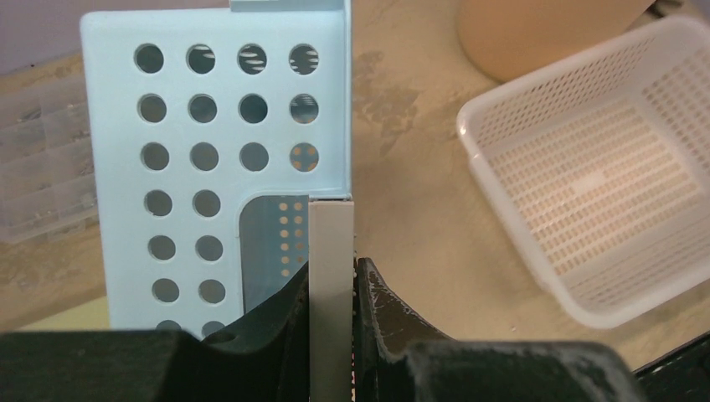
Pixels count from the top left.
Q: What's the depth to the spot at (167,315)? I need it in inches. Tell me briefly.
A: Relative to the camera, the spot at (167,315) sits at a depth of 5.1 inches.
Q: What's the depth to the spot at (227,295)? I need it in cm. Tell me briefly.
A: The camera is separated from the spot at (227,295) by 12.8 centimetres.
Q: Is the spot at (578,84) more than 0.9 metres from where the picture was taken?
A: Nope
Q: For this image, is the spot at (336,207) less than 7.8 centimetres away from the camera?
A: Nope
